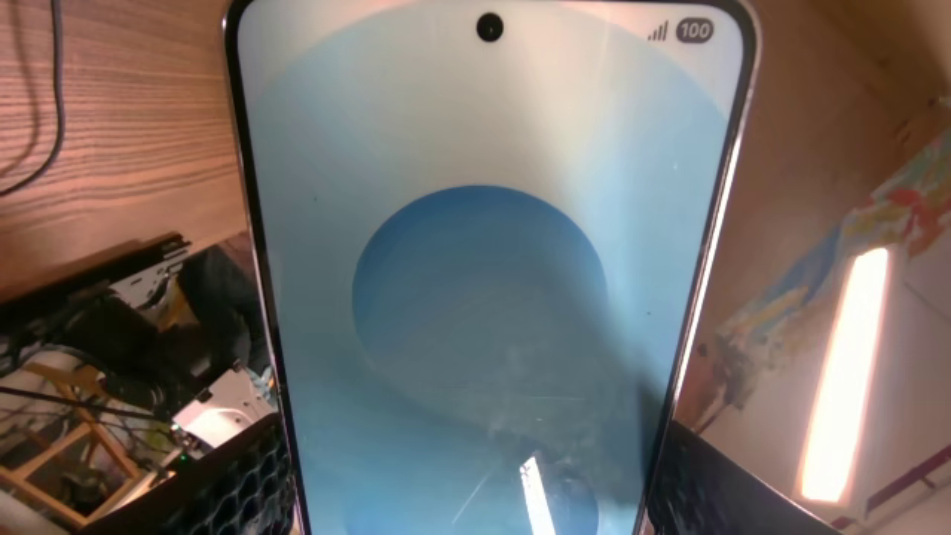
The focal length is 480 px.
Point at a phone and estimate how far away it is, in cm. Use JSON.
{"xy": [486, 140], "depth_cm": 6.7}
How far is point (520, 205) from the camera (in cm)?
7.0
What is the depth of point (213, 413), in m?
0.46
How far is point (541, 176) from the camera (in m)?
0.07
